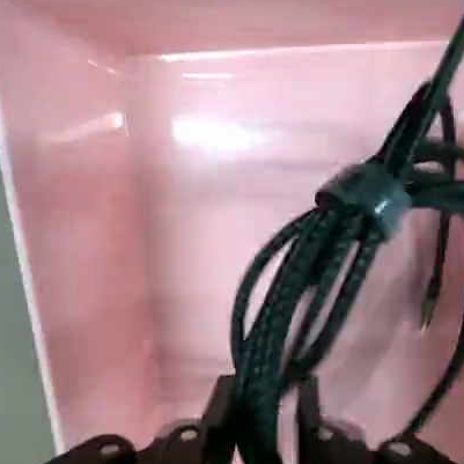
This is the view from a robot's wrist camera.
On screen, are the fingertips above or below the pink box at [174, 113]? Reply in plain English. In the image, the fingertips are below the pink box at [174, 113].
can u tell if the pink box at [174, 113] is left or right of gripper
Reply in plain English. The pink box at [174, 113] is positioned to the gripper's left.
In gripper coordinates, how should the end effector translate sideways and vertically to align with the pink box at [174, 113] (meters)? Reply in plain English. To center the pink box at [174, 113] on the tool axis, the gripper moves 0.059 m to the left and 0.115 m up.
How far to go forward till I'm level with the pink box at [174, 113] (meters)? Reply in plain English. The along-axis distance from the fingertips to the pink box at [174, 113] works out to 0.104 m.
